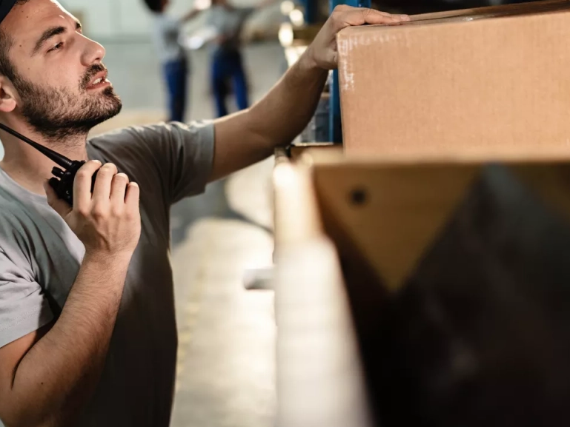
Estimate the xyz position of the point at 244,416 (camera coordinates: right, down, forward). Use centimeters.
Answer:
(-21, 106, 353)

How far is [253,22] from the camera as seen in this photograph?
1945 centimetres

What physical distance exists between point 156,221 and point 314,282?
1224mm

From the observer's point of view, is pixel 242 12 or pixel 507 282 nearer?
pixel 507 282

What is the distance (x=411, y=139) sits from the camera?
1.17m

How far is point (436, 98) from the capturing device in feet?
3.75

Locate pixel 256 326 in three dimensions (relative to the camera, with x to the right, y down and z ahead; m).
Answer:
(-0.19, 0.74, 4.40)

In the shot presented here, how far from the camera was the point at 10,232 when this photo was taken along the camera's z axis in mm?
1507

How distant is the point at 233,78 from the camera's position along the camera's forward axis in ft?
29.3

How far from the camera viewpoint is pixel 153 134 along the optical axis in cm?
201

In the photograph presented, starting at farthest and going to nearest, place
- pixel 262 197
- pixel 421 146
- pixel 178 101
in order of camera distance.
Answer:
1. pixel 178 101
2. pixel 262 197
3. pixel 421 146

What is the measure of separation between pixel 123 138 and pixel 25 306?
685 millimetres

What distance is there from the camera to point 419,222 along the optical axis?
2.30ft

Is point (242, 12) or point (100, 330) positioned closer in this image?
point (100, 330)

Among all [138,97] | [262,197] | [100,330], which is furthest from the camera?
[138,97]

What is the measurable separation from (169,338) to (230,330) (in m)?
2.61

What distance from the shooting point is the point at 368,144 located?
1188 mm

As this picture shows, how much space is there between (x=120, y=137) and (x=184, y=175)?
0.72 feet

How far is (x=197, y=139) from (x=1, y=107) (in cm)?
57

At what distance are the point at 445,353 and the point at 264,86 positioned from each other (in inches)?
457

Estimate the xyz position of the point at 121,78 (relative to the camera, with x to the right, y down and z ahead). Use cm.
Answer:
(-333, -277, 1365)

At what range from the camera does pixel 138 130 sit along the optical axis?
2.01 metres

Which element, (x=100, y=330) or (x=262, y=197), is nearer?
(x=100, y=330)
